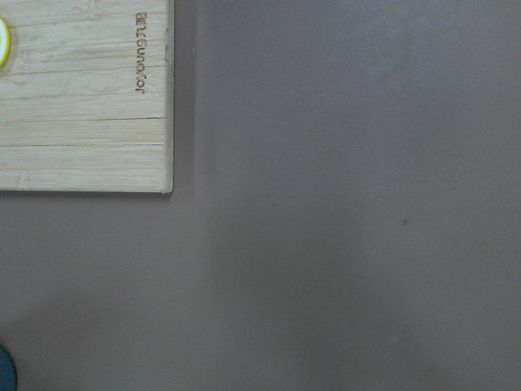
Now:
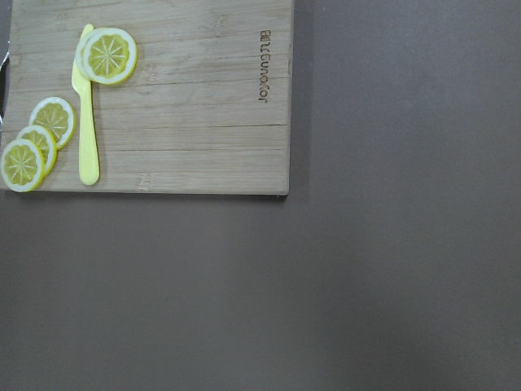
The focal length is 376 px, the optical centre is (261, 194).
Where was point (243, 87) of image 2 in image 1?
[120, 76]
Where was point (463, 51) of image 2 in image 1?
[348, 36]
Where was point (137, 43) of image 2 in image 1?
[10, 27]
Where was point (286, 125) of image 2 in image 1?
[165, 118]
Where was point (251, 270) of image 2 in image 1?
[138, 271]
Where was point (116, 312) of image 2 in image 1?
[7, 314]
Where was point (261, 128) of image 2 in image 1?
[139, 121]
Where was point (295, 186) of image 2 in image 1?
[181, 183]
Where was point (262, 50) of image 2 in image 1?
[138, 35]
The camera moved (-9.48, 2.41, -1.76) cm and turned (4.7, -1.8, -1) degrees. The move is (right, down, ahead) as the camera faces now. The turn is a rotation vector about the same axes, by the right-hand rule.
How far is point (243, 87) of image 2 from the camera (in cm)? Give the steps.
Match in image 1: (120, 76)
Lens distortion: small
Without the rotation = (120, 76) rotated by (-4.7, 1.8, 1) degrees = (138, 108)
Parallax in x = 138 − 243 = -105 px
Pixels from centre = 138 − 261 = -123 px
Depth = (focal length × move right − pixels from centre × move ahead) ÷ parallax = (376 × (-9.48) − (-123) × (-1.76)) ÷ (-105) = (-3564.48 − 216.48) ÷ (-105) = -3780.96 ÷ (-105) = 36.0 cm
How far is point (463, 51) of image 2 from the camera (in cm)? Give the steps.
Match in image 1: (348, 36)
Lens distortion: small
Without the rotation = (348, 36) rotated by (-4.7, 1.8, 1) degrees = (360, 72)
Parallax in x = 360 − 463 = -103 px
Pixels from centre = 360 − 261 = 99 px
Depth = (focal length × move right − pixels from centre × move ahead) ÷ parallax = (376 × (-9.48) − 99 × (-1.76)) ÷ (-103) = (-3564.48 − (-174.24)) ÷ (-103) = -3390.24 ÷ (-103) = 32.9 cm
